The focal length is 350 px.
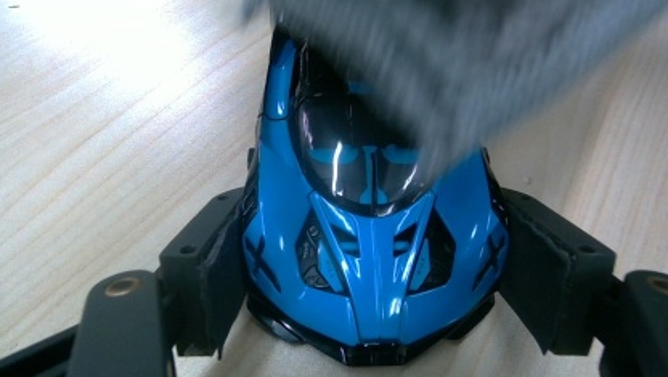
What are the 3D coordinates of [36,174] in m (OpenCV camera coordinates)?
(-0.103, -0.005, 0.121)

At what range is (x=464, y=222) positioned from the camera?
7.7 cm

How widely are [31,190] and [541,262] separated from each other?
152 millimetres

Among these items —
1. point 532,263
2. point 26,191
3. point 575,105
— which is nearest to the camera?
point 532,263

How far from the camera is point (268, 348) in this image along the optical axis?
0.093m

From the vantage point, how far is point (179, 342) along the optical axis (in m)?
0.066

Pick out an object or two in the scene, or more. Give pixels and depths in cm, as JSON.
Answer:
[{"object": "shiny blue toy car", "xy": [373, 243], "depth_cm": 7.5}]

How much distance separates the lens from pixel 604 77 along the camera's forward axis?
14.6 centimetres

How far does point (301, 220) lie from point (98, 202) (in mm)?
80

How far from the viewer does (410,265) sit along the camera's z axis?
0.074 meters

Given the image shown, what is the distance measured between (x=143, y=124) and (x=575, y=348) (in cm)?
14.6

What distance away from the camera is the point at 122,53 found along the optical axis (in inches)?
6.00

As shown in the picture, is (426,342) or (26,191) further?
(26,191)

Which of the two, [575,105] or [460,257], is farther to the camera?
[575,105]

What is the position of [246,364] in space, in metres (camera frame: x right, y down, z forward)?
(-0.023, 0.046, 0.091)

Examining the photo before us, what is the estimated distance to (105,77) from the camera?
0.475 ft

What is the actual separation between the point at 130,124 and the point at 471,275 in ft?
0.422

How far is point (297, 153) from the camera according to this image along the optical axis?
0.084 m
